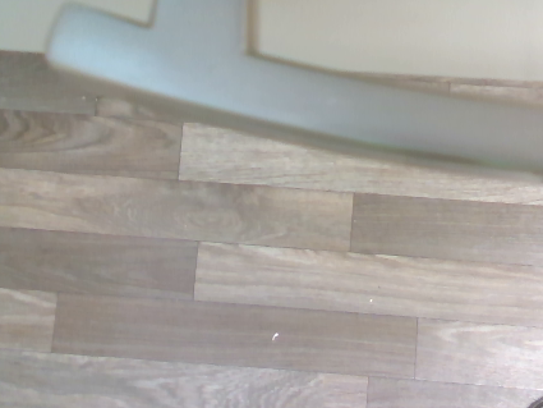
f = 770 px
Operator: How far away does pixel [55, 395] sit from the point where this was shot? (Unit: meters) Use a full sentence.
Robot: Measured from the camera, pixel [55, 395] is 0.873 m away.
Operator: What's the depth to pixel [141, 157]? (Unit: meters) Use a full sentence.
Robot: Pixel [141, 157] lies at roughly 0.888 m from the camera.
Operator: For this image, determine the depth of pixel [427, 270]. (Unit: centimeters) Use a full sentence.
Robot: Pixel [427, 270] appears at a camera distance of 85.3 cm.
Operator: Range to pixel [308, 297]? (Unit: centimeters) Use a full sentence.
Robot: Along the camera's viewing axis, pixel [308, 297] is 86.1 cm out.
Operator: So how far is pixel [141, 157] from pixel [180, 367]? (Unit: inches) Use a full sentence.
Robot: A straight line from pixel [141, 157] to pixel [180, 367] would be 9.4 in long.
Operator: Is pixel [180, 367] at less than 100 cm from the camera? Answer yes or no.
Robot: yes
